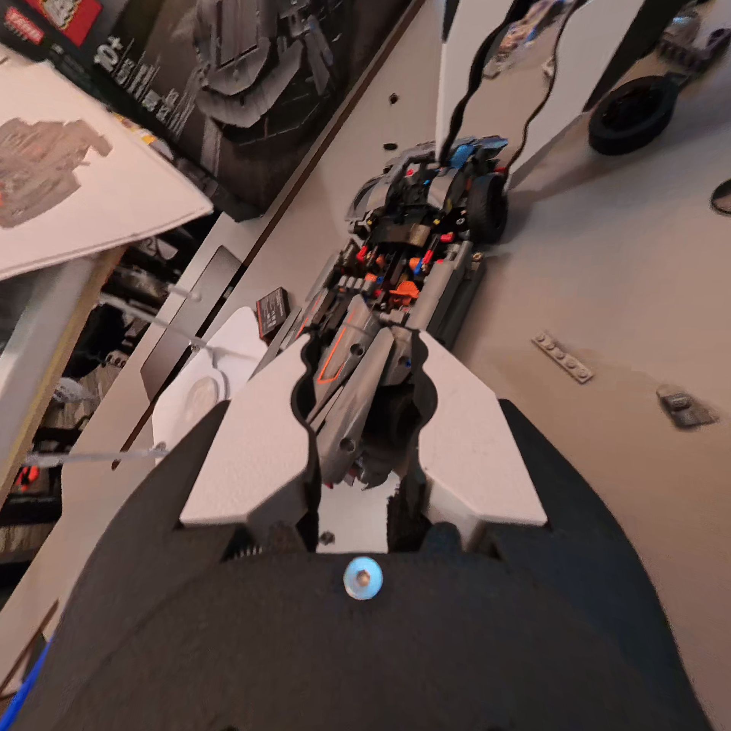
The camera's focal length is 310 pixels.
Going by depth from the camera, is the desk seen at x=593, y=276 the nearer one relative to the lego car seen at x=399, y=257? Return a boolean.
True
